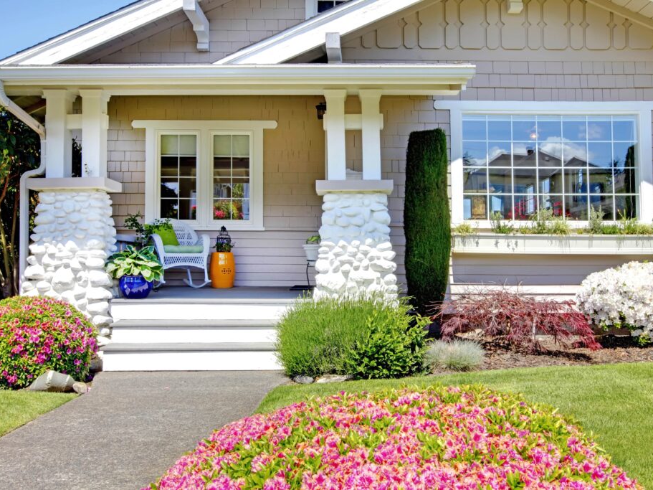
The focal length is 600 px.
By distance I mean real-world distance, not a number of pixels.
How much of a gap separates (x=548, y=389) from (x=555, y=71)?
4647mm

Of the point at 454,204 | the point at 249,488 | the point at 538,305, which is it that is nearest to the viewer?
the point at 249,488

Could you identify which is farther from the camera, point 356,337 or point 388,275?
point 388,275

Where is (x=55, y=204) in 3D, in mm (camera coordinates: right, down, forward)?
(-2726, -411, 6104)

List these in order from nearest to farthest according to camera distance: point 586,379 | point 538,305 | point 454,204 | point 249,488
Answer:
point 249,488 → point 586,379 → point 538,305 → point 454,204

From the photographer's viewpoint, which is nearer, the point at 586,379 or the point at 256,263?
the point at 586,379

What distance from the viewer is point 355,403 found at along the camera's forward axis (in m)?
2.33

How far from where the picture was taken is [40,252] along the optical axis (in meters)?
6.07

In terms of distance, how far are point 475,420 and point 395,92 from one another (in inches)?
188

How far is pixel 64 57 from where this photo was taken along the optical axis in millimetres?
6493

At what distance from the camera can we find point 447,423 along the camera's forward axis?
2.09m

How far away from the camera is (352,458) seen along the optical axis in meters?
1.84

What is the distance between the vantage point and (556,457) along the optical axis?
1.82 meters

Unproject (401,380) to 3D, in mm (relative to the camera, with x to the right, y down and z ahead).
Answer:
(592, 1074, 4736)

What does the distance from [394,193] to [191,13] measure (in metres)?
3.26

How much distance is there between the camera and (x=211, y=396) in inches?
189

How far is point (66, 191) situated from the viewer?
6.09 meters

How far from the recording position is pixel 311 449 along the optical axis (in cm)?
189

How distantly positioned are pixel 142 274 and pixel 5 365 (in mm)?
1555

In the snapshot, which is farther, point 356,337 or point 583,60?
point 583,60

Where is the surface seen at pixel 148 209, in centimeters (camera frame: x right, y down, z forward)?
(-228, -46, 774)

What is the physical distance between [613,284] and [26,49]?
6.49m

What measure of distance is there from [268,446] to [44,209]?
5044 mm
